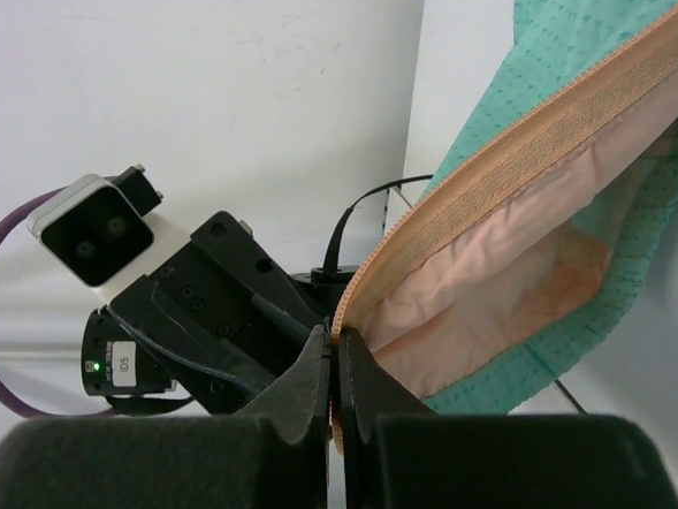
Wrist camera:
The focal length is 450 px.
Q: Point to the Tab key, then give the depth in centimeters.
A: no Tab key in this image
Q: What's the straight distance from the spot at pixel x=210, y=263 over to the spot at pixel x=154, y=113?
A: 56.0 centimeters
Q: Point to the orange zipper tape.
A: x=509, y=181
Q: What's the spatial distance between the spot at pixel x=446, y=282 and the spot at pixel x=466, y=5?
A: 38.2 centimeters
